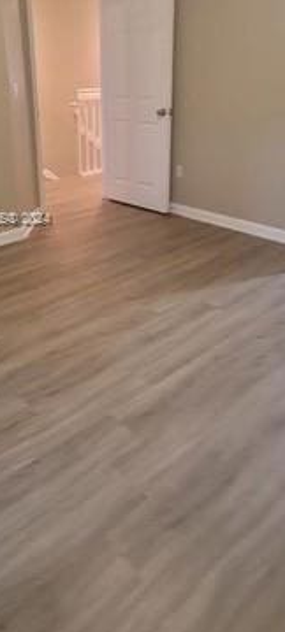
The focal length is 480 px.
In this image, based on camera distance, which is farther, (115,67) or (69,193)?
(69,193)

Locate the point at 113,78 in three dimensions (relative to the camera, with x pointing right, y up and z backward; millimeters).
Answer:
(-267, 2286, -4266)

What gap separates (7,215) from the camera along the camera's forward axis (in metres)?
3.73

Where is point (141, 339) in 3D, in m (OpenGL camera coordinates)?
(-0.01, -0.10, -2.53)

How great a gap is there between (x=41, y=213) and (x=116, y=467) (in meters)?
2.92

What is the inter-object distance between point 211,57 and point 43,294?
7.86 ft

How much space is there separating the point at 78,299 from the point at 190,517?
154cm

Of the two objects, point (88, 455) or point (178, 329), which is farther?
point (178, 329)

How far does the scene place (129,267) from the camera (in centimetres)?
332

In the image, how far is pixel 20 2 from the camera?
3.46 metres

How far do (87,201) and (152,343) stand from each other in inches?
110

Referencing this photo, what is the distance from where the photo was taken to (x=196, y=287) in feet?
10.0

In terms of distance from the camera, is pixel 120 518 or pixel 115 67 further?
pixel 115 67

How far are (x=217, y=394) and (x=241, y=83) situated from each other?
2.58 meters

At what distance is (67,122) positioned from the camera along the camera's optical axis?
5.63m

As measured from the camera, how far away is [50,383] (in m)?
2.21

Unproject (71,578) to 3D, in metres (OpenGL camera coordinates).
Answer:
(-0.20, -0.70, -1.47)

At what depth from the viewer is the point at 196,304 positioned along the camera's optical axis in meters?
2.86

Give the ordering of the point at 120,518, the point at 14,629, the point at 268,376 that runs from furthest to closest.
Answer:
the point at 268,376
the point at 120,518
the point at 14,629

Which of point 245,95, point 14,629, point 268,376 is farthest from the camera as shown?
point 245,95

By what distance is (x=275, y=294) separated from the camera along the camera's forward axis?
3.00 meters

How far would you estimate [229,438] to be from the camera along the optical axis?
6.42 ft

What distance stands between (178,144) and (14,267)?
1.93 meters
